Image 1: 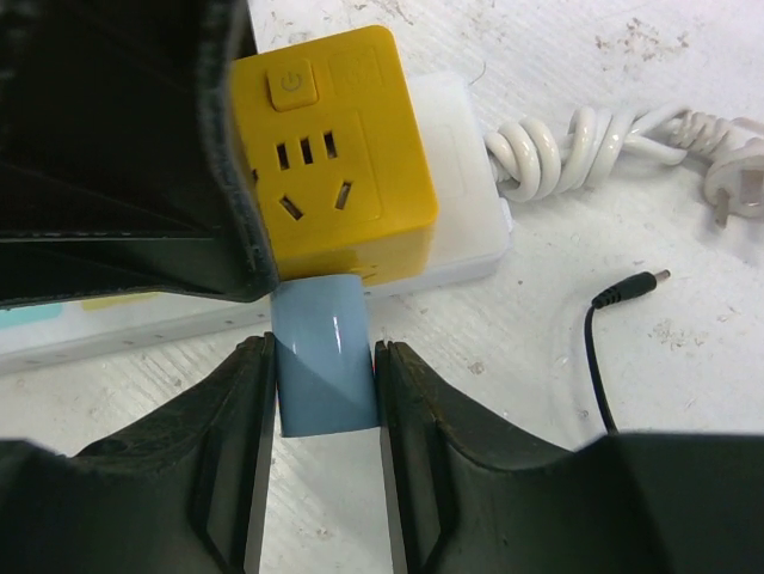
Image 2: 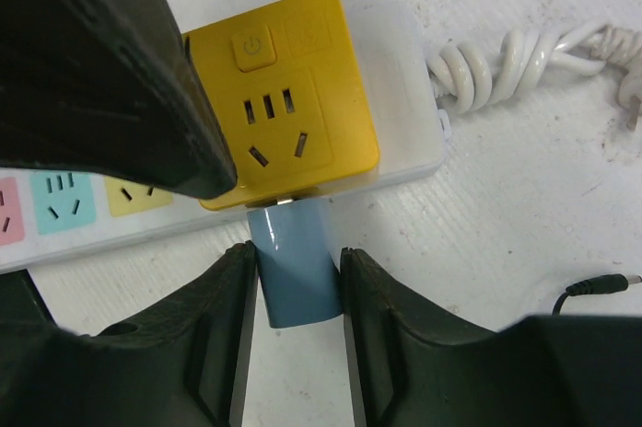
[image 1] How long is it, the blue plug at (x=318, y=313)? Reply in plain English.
I'd guess 1.6 inches.
